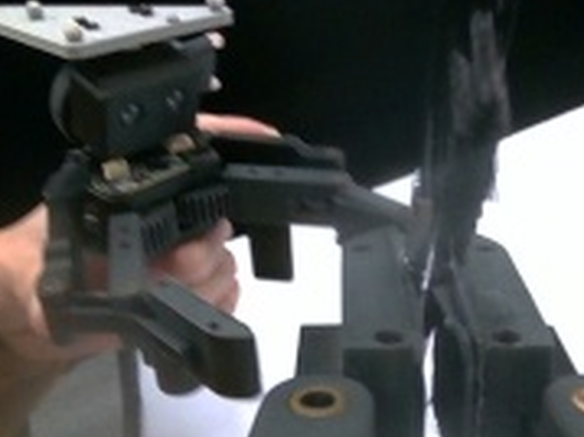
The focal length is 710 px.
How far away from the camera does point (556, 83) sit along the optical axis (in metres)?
0.971

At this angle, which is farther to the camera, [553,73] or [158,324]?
[553,73]

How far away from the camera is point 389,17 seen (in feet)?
3.034

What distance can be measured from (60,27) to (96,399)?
1.454 meters

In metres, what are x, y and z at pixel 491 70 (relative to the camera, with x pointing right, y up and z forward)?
(0.020, 0.015, 0.071)

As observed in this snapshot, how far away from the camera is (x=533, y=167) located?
1.726 ft

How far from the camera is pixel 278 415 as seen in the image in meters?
0.067

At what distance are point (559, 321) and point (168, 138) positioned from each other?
0.224m

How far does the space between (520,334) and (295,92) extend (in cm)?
89.5

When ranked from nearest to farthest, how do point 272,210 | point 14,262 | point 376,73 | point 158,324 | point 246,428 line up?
point 158,324 < point 272,210 < point 14,262 < point 246,428 < point 376,73

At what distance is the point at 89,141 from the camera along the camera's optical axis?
0.268 metres

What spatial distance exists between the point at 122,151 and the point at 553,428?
22.8cm

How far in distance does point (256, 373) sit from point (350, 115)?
0.787 m

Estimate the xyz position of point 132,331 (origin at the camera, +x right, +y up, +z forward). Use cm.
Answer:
(-4.8, -3.5, 22.0)

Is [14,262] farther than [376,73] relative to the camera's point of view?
No

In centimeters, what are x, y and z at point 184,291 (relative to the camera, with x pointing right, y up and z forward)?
(-3.1, -2.2, 21.1)

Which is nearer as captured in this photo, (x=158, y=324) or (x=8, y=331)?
(x=158, y=324)

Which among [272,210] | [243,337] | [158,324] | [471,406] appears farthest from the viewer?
[272,210]

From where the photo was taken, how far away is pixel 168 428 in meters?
0.396

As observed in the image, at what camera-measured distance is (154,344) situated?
0.216m

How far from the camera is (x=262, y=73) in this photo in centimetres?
94.1

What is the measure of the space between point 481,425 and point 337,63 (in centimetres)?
89.6

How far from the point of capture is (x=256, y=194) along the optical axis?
270mm
